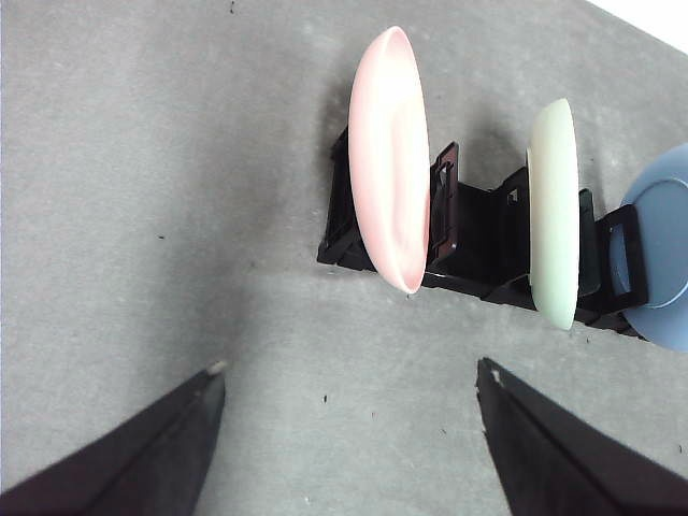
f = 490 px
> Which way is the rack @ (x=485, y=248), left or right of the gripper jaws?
Right
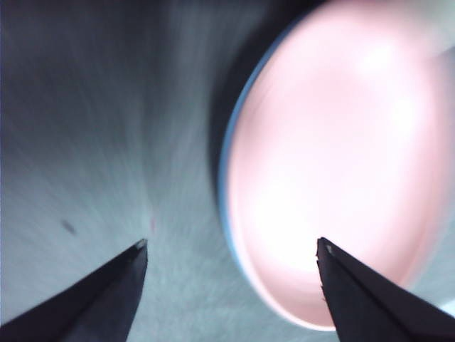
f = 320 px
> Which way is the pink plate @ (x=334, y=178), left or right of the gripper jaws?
Right
